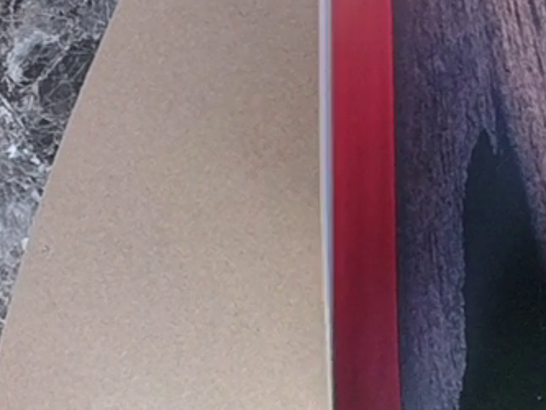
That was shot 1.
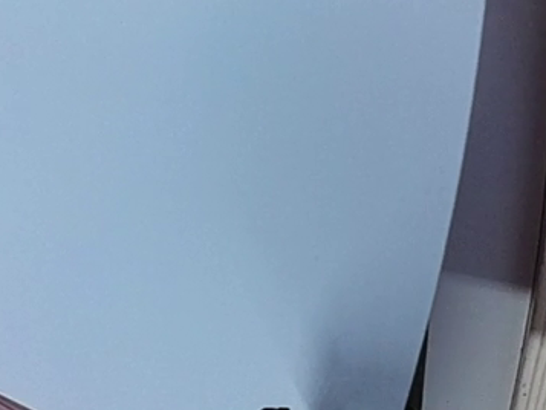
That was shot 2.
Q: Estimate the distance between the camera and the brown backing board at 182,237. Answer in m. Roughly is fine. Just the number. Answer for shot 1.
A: 0.28
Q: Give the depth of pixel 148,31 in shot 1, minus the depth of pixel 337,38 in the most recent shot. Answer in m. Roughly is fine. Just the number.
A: 0.19
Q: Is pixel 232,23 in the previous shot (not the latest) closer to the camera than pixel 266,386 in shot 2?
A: nope
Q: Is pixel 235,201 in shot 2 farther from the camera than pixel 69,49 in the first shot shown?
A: nope
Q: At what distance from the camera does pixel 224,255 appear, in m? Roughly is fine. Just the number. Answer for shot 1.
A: 0.27
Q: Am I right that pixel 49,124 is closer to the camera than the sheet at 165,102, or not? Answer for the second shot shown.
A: nope
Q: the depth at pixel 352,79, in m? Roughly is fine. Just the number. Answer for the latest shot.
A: 0.12
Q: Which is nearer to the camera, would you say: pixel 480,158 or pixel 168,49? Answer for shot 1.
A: pixel 480,158
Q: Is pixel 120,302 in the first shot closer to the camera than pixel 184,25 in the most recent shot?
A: nope
